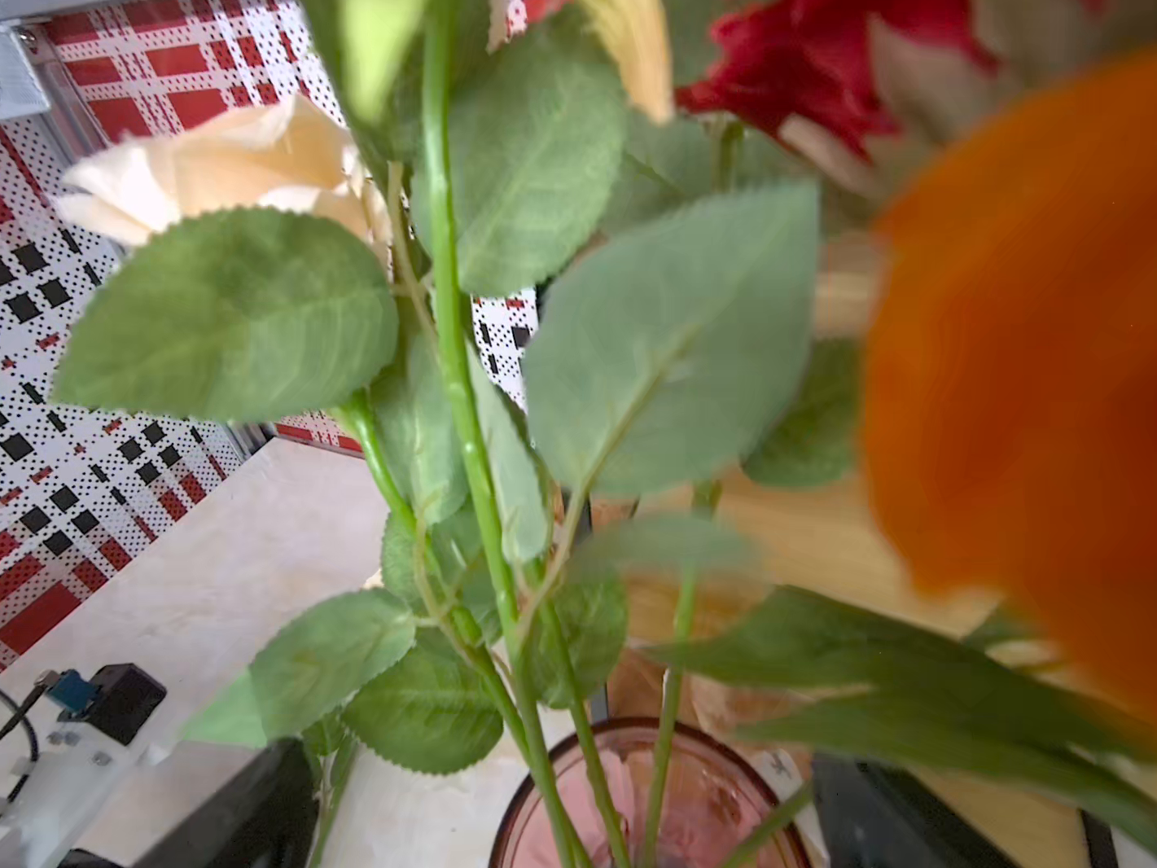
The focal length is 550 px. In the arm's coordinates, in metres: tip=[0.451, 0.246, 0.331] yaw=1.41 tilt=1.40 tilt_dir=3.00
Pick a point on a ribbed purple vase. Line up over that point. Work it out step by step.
Ribbed purple vase: pixel (712, 822)
Spot straight below the gripper: below the image
Offset right in the image ≈ 0.039 m
Offset up in the image ≈ 0.037 m
Image right, in the arm's axes = (cos(yaw), sin(yaw)) = (cos(1.41), sin(1.41)) = (0.160, 0.987)
Image up, in the arm's axes = (-sin(yaw), cos(yaw)) = (-0.987, 0.160)
Move = offset right × image right + offset up × image up = 0.039 × (0.160, 0.987) + 0.037 × (-0.987, 0.160) = (-0.030, 0.044) m
Target = tip + move = (0.451, 0.246) + (-0.030, 0.044) = (0.421, 0.290) m
Distance to move = √((-0.030)² + 0.044²) = 0.053 m
Lined up to begin with (within 0.02 m)? 0.053 ≥ 0.02, so no
